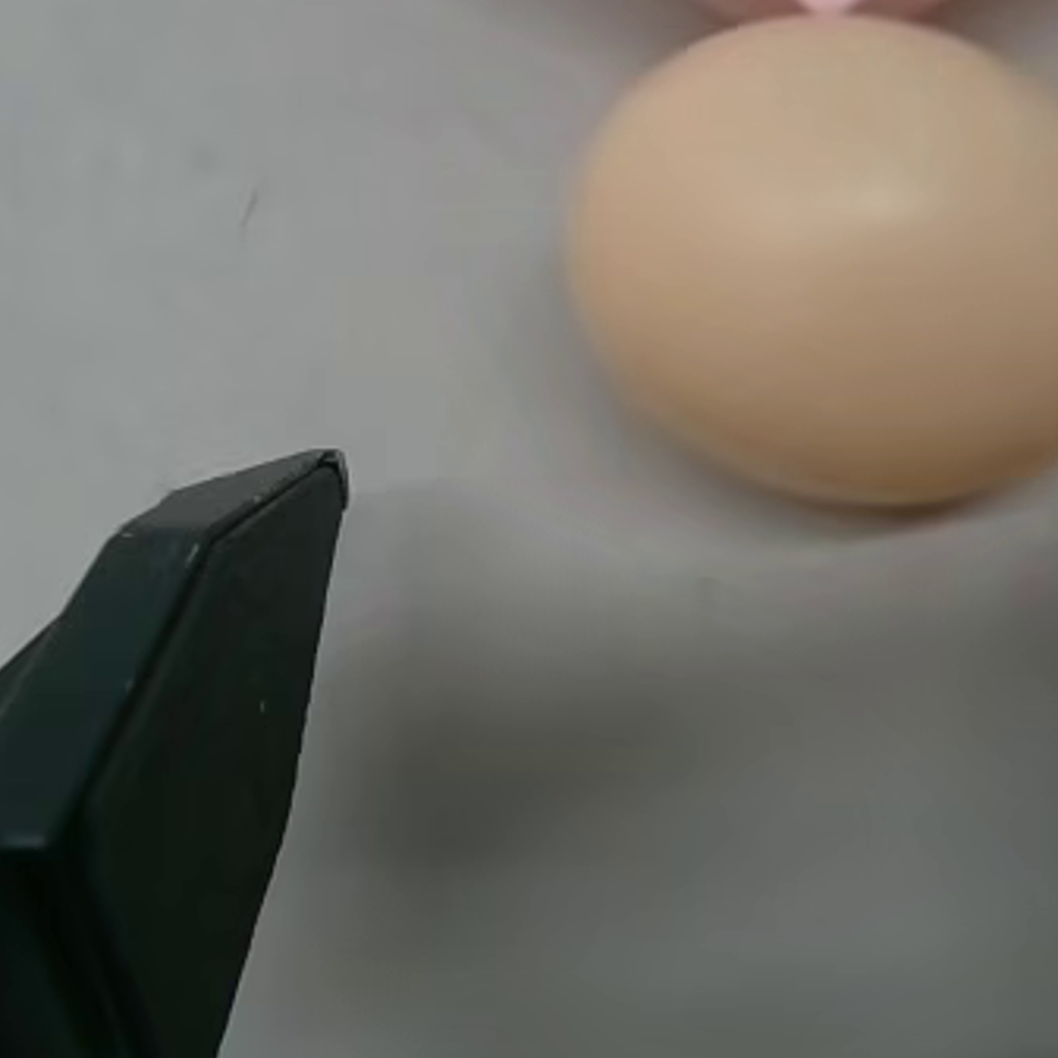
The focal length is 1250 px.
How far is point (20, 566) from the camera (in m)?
0.107
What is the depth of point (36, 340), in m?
0.118
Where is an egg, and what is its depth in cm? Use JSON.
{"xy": [864, 268], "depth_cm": 8.9}
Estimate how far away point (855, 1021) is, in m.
0.089
